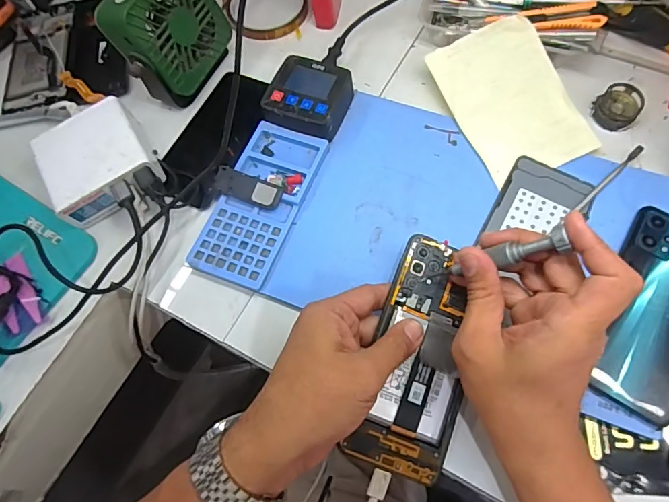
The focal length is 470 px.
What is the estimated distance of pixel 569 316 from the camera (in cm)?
24.9

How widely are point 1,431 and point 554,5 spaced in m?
0.603

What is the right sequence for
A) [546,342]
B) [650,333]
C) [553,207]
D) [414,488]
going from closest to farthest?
1. [546,342]
2. [650,333]
3. [553,207]
4. [414,488]

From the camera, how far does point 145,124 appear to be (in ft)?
1.538

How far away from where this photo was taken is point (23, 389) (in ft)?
1.244

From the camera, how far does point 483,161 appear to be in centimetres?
41.4

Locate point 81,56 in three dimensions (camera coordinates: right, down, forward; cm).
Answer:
(-27.1, -21.0, 50.4)

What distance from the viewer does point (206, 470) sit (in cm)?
28.5

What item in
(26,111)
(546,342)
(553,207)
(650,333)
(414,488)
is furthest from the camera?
(414,488)

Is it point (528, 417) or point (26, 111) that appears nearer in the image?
point (528, 417)

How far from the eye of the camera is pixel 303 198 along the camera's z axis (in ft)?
1.346

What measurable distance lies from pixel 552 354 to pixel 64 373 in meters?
0.375

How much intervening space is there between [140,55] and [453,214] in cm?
30.8

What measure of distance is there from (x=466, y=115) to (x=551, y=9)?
0.141 metres

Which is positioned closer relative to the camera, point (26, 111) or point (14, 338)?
point (14, 338)

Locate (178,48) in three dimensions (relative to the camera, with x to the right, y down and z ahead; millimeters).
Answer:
(-144, -188, 428)

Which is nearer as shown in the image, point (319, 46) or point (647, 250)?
point (647, 250)

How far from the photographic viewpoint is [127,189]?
407 millimetres

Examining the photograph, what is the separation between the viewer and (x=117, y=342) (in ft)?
1.485

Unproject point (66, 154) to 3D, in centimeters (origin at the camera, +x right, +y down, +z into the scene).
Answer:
(-23.0, -8.4, 41.1)

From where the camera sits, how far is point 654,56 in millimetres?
453

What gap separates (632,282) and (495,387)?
95 millimetres

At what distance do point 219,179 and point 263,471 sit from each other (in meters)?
0.241
